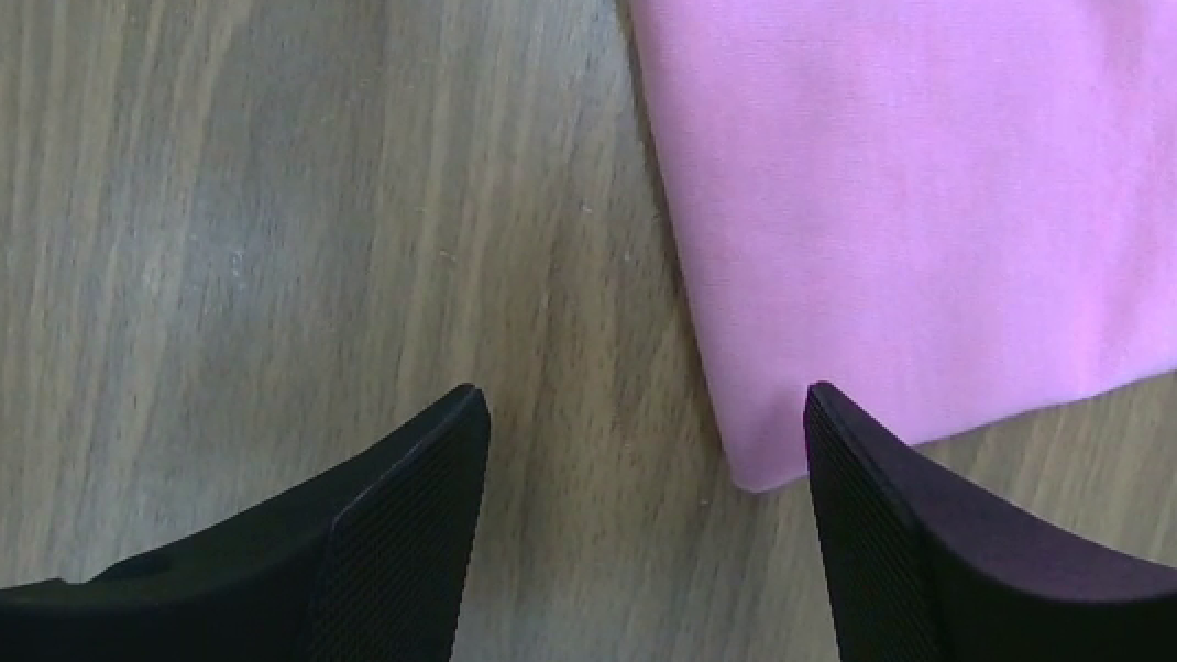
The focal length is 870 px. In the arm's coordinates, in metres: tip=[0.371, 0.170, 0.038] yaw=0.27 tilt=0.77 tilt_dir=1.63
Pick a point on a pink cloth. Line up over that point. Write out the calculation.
Pink cloth: at (1004, 34)
Where the gripper would land: (626, 379)
Offset right in the image ≈ 0.075 m
Offset up in the image ≈ 0.065 m
Image right, in the arm's axes = (cos(yaw), sin(yaw)) = (cos(0.27), sin(0.27)) = (0.964, 0.267)
Image up, in the arm's axes = (-sin(yaw), cos(yaw)) = (-0.267, 0.964)
Move = offset right × image right + offset up × image up = 0.075 × (0.964, 0.267) + 0.065 × (-0.267, 0.964) = (0.055, 0.083) m
New position = tip + move = (0.371, 0.170) + (0.055, 0.083) = (0.426, 0.253) m
Length of the move = √(0.055² + 0.083²) = 0.100 m
Lined up before moving (within 0.02 m)? 0.100 ≥ 0.02, so no
